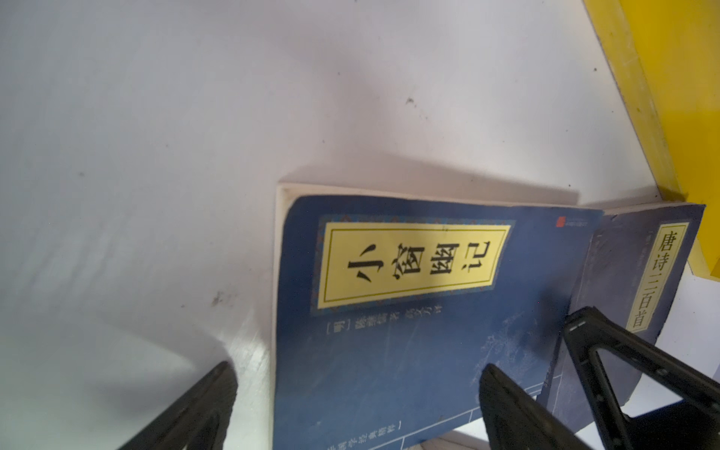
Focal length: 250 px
shift to point the fingers at the navy book at [421, 289] (inches):
right: 1.1 and up: 0.6
the navy book at [421, 289] distance along gripper axis (inches):
1.0
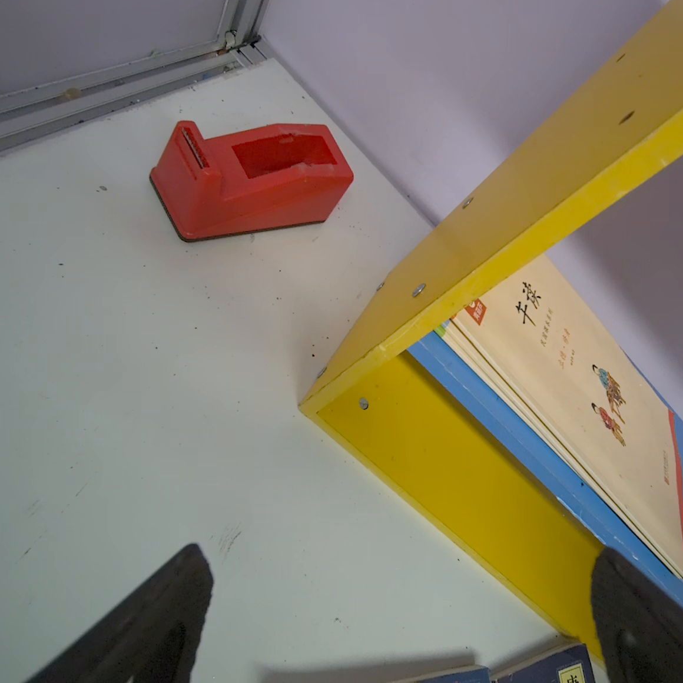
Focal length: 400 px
shift to point the fingers at the red tape dispenser (inches):
left: 4.4 and up: 2.0
the cream book distance along gripper axis (inches):
7.5
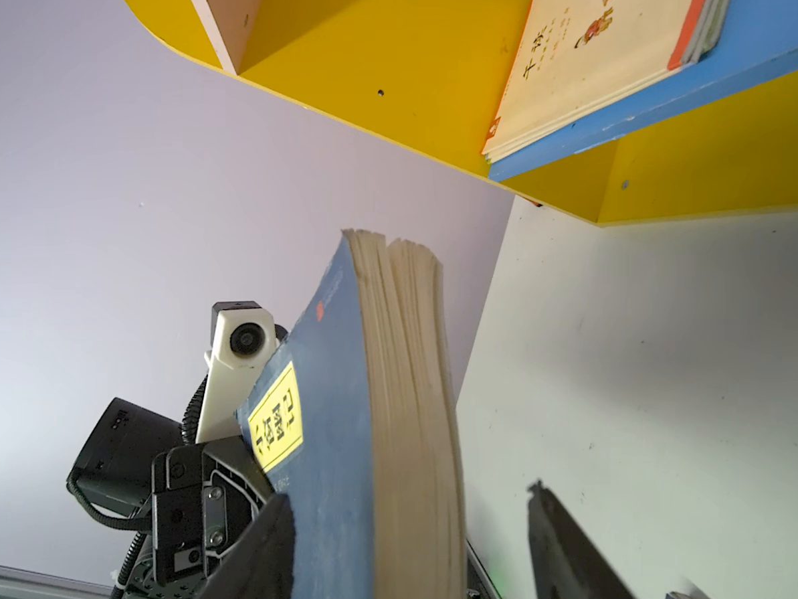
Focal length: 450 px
shift to point the fingers at the cream book at [625, 18] (inches):
right: 5.0 and up: 3.5
the cream book at [625, 18] distance along gripper axis (inches):
9.2
